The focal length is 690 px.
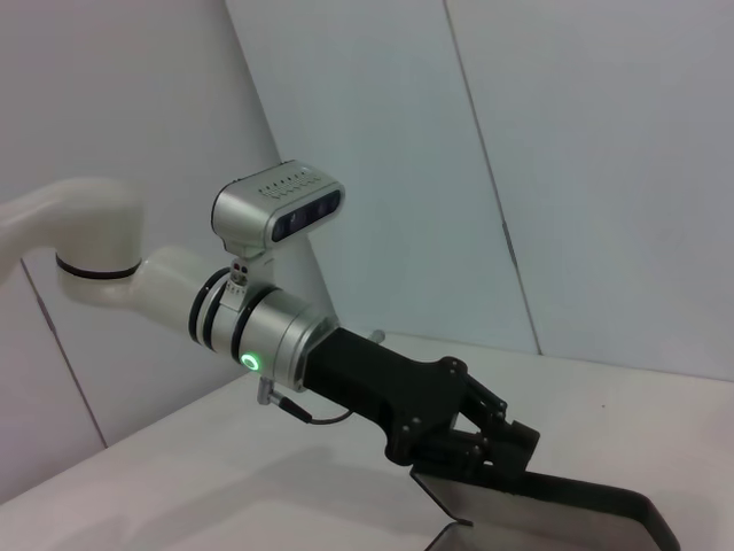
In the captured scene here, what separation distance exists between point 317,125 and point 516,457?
1.890 ft

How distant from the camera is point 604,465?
1.785ft

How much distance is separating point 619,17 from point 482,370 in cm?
38.2

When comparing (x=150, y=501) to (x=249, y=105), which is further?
(x=249, y=105)

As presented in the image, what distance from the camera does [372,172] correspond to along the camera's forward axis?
0.839m

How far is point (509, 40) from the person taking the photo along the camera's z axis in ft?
1.966

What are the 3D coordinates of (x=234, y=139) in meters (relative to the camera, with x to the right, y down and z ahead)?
(-0.200, -0.197, 0.993)

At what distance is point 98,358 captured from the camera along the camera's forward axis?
91.0 centimetres

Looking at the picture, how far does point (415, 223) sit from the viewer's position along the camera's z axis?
0.813 m

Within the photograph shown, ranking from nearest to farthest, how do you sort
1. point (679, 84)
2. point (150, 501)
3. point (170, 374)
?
point (679, 84) → point (150, 501) → point (170, 374)

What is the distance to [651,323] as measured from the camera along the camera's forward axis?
62.1cm

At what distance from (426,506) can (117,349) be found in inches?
21.27

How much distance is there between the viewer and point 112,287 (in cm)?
48.1

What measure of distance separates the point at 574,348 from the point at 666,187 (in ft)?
0.700

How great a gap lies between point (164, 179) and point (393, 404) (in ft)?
2.079

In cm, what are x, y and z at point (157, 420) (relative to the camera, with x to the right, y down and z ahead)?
(-29.4, 19.4, 94.7)

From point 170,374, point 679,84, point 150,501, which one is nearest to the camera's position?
point 679,84

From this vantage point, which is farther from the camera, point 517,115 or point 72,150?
point 72,150

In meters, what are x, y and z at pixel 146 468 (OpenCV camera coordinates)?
(-0.248, 0.208, 0.759)

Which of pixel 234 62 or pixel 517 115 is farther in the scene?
pixel 234 62

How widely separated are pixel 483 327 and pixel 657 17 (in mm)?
390

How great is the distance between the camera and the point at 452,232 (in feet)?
2.519

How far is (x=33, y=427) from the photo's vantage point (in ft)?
2.828
